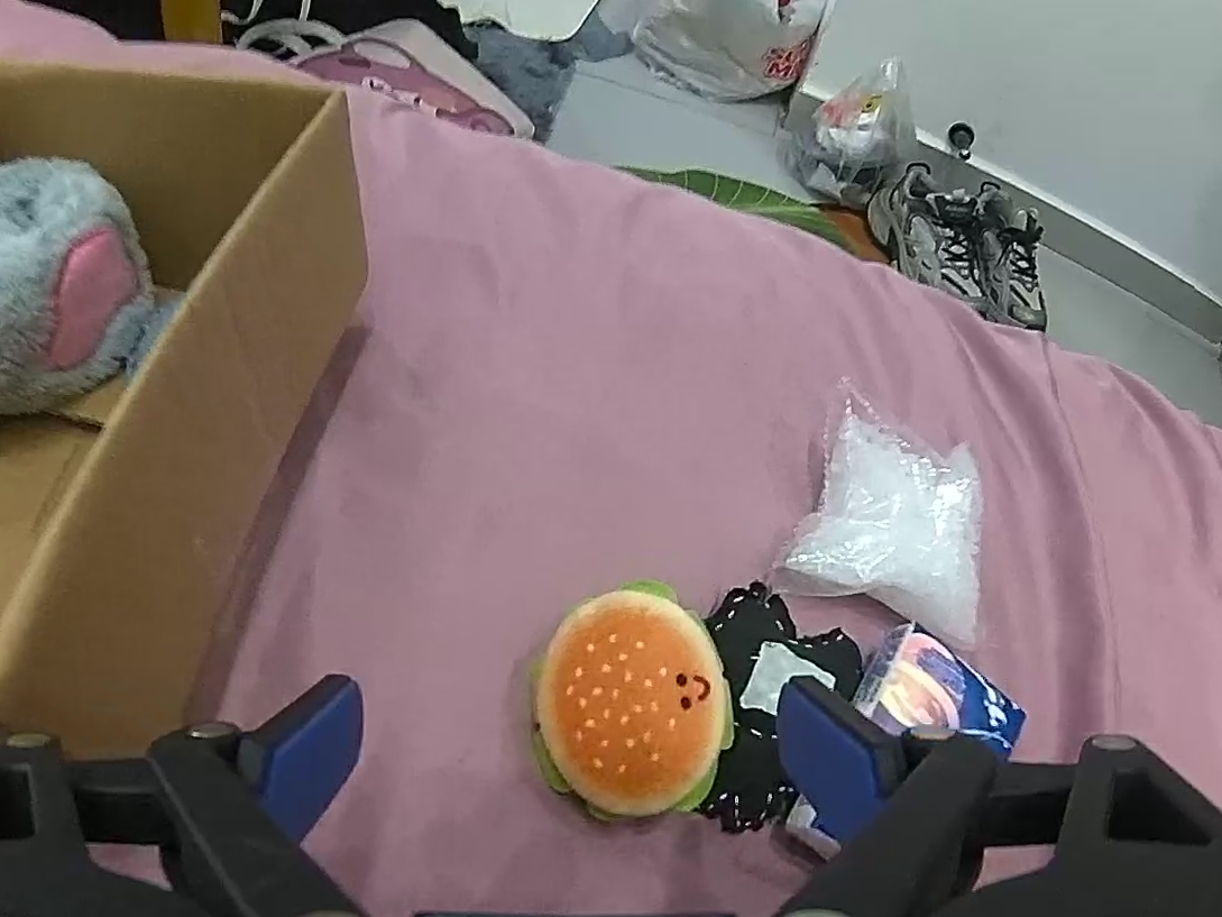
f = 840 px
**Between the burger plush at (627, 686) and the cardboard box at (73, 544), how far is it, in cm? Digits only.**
13.0

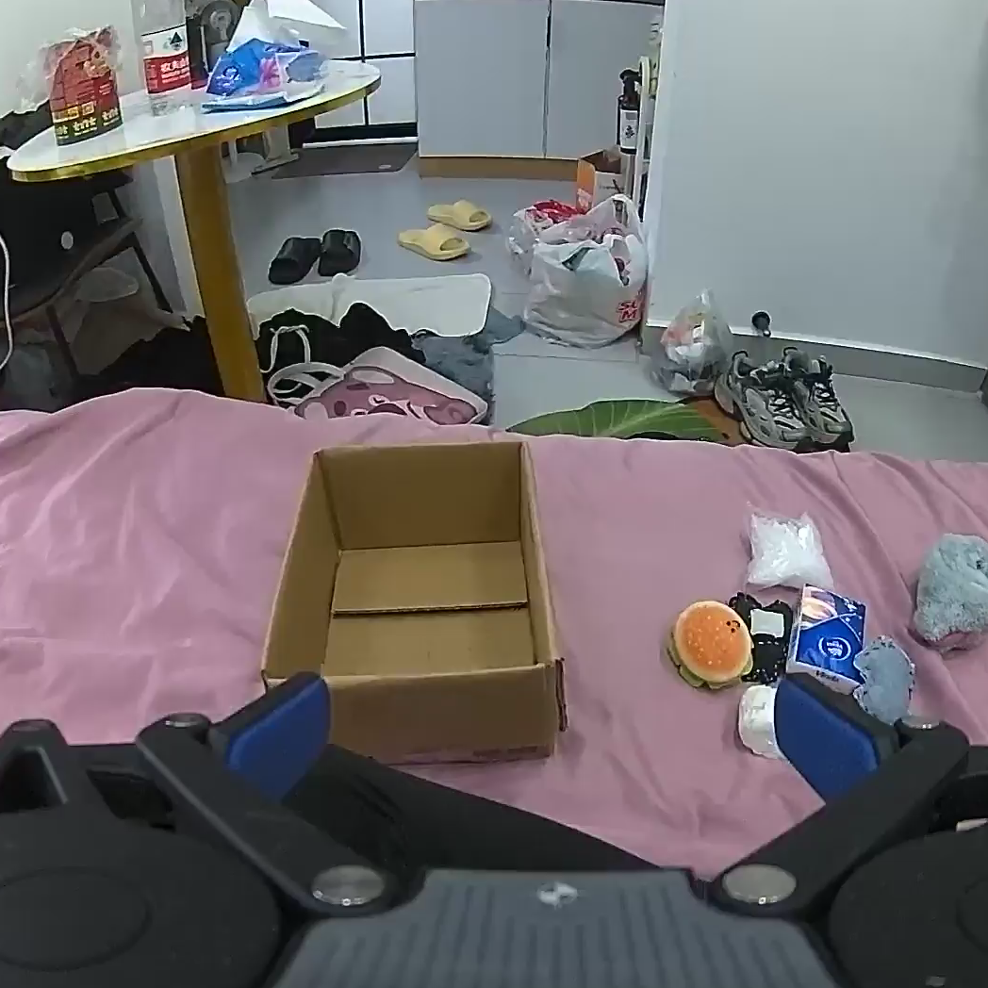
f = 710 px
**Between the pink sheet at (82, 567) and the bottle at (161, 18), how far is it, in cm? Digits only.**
68.9

